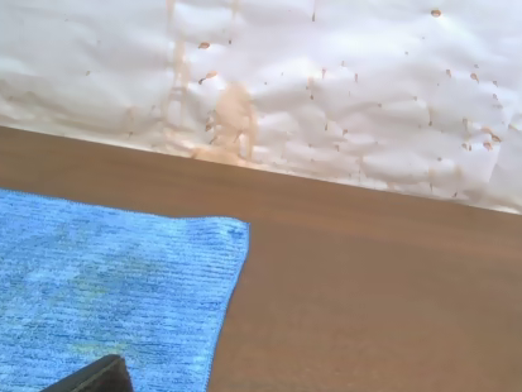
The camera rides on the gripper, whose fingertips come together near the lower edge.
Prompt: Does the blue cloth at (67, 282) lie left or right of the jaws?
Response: Left

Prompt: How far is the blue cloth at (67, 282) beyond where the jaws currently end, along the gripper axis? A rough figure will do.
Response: Around 8 in

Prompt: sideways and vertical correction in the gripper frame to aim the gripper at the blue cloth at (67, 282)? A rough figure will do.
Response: Left: 9 in and down: 5 in

